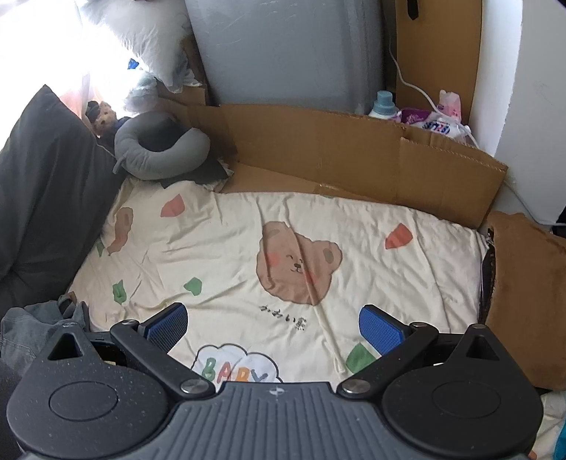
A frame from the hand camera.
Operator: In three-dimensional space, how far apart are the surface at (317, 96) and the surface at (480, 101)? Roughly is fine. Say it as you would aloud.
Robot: Forty-one centimetres.
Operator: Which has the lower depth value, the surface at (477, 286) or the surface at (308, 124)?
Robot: The surface at (477, 286).
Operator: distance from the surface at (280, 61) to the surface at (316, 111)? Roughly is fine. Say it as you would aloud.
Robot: Fourteen centimetres.
